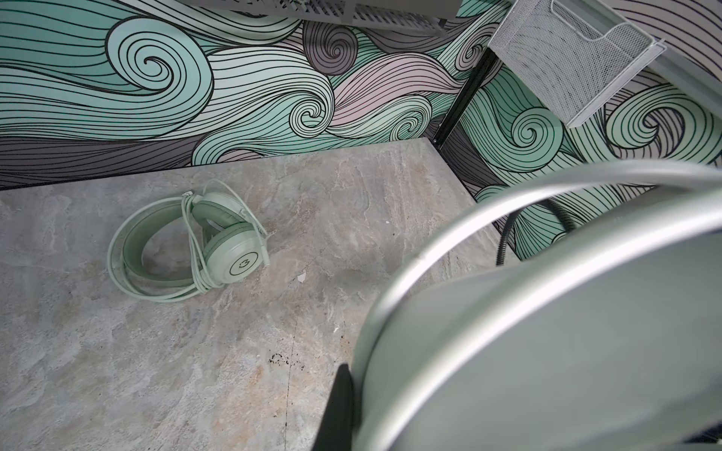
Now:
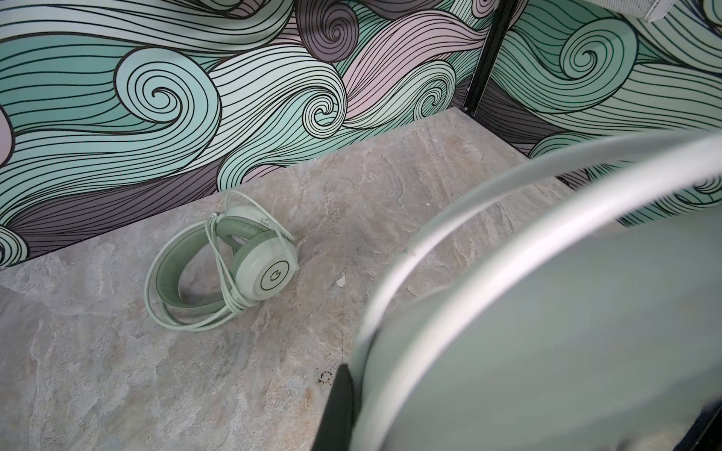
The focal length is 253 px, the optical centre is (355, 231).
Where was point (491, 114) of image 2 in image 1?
[454, 152]
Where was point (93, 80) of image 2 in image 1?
[84, 34]
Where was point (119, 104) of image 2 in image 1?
[106, 62]
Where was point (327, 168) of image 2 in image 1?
[304, 167]
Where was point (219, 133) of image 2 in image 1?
[205, 112]
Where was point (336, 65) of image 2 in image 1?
[331, 78]
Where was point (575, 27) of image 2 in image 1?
[527, 107]
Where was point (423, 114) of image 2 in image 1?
[399, 137]
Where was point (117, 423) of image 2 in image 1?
[67, 378]
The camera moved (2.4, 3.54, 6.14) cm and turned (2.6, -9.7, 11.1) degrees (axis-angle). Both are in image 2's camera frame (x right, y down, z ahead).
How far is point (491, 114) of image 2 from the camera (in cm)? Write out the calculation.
Same point in image 1: (454, 152)
Lens distortion: small, but non-square pixels can throw off triangulation
Estimated depth ≈ 76.2 cm
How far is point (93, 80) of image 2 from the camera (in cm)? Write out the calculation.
Same point in image 1: (84, 34)
Lens distortion: small, but non-square pixels can throw off triangulation
Estimated depth ≈ 37.1 cm
